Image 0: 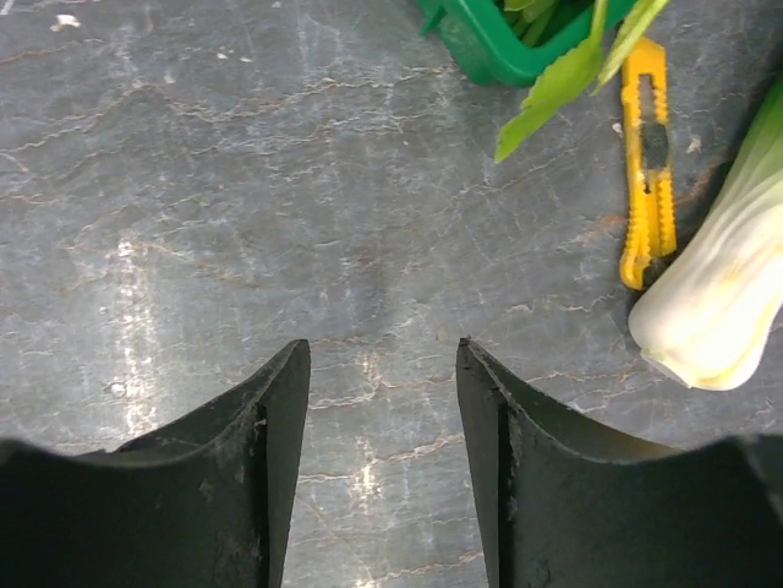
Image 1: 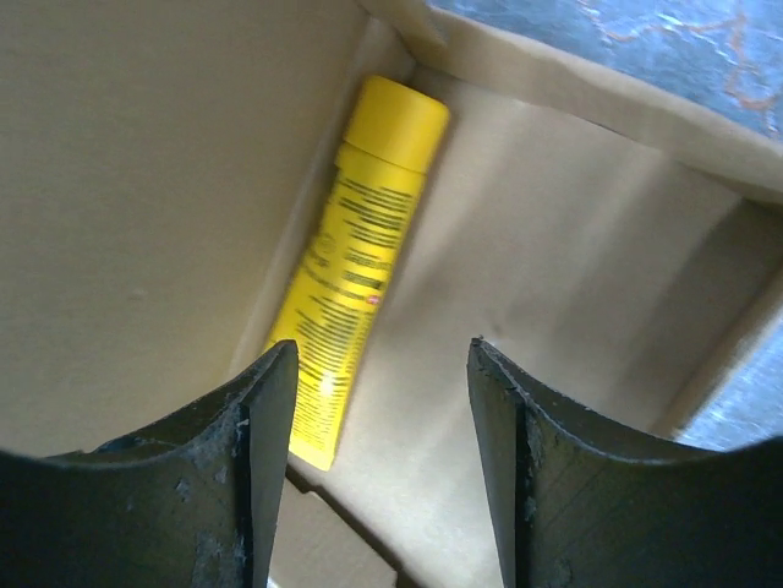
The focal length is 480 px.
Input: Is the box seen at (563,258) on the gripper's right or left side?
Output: From what I can see, right.
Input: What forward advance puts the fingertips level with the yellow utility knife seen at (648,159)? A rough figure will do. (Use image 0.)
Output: 0.13 metres forward.
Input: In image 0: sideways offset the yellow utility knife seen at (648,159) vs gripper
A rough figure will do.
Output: About 0.14 metres right.
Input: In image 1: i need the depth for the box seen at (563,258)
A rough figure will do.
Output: Its depth is about 0.17 metres.
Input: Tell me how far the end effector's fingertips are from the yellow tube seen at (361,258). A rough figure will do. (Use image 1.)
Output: Approximately 0.03 metres.
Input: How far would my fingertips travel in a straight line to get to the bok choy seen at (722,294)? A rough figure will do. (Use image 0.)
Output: 0.18 metres away.
